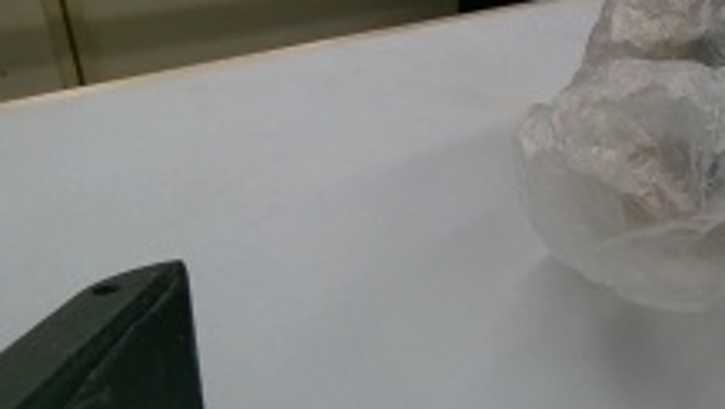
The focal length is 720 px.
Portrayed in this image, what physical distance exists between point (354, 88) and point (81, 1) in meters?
1.232

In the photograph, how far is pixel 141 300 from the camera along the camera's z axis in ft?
0.288

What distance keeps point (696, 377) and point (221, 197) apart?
216mm

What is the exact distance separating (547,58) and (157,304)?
17.40 inches

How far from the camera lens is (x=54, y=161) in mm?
374

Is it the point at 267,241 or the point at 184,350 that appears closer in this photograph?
the point at 184,350

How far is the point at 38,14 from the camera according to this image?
1472 mm

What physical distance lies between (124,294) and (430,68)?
41.0cm

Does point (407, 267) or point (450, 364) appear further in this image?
point (407, 267)

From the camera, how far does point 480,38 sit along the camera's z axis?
531 mm

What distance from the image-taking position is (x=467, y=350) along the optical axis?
24.1 centimetres

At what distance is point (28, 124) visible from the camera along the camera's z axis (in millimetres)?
416

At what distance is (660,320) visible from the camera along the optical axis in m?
0.243

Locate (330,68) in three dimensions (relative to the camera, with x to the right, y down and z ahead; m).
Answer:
(-0.019, -0.088, 0.483)

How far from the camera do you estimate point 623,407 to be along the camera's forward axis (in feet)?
0.695

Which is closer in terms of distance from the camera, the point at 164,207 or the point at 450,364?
the point at 450,364

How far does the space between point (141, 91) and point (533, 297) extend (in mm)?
292

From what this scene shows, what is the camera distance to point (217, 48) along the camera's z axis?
1.726 metres

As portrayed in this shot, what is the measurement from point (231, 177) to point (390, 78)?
15.3cm

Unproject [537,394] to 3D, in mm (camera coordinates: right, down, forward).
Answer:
(55, 60, 221)

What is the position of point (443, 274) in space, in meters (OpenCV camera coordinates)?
(0.032, 0.027, 0.279)

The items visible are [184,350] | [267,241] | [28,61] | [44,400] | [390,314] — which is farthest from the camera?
[28,61]

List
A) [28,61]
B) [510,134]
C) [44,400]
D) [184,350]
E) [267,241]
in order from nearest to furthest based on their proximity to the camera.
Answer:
[44,400]
[184,350]
[267,241]
[510,134]
[28,61]
